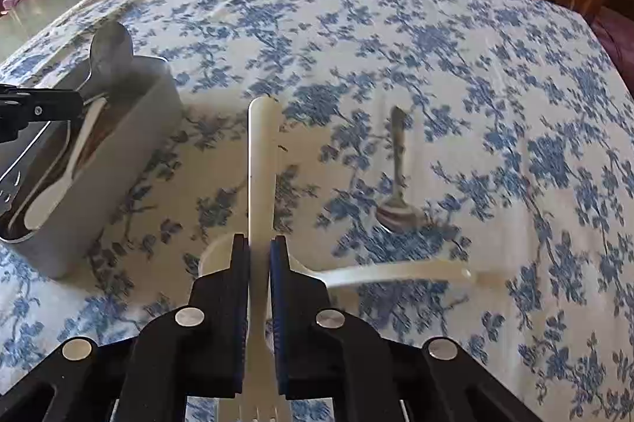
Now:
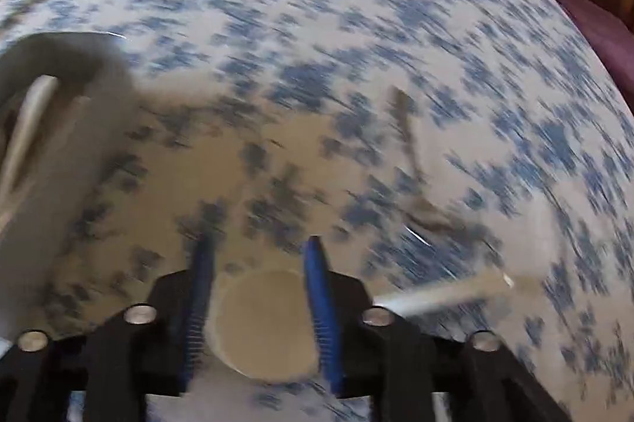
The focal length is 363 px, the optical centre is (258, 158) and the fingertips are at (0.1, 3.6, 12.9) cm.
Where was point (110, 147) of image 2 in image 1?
[155, 145]
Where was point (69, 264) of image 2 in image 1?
[113, 228]
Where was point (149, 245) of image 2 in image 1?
[174, 217]
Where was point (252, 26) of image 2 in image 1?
[281, 52]
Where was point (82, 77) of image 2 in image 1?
[137, 91]
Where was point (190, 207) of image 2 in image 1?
[209, 192]
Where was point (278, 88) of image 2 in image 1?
[294, 105]
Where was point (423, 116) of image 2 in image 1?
[415, 130]
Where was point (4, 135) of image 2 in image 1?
[72, 130]
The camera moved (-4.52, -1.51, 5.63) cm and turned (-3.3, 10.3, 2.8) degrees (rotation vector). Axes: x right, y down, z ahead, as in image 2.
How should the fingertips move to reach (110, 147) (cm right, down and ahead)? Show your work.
Match in image 1: (155, 145)
Lens distortion: too large to triangulate
Estimated depth ≈ 22.8 cm
Right of the camera ≈ -9.9 cm
Down from the camera ≈ -0.8 cm
From the fingertips = (right, down, depth) - fingertips = (-9.9, -0.8, 22.8) - (0.1, 3.6, 12.9) = (-10.0, -4.4, 9.9) cm
Would closing now pinch that exact spot? no
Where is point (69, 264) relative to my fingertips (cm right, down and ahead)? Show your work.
Match in image 1: (113, 228)
Lens distortion: too large to triangulate
Estimated depth ≈ 18.3 cm
Right of the camera ≈ -10.9 cm
Down from the camera ≈ 6.2 cm
From the fingertips = (right, down, depth) - fingertips = (-10.9, 6.2, 18.3) - (0.1, 3.6, 12.9) = (-11.0, 2.6, 5.4) cm
Would closing now pinch that exact spot? no
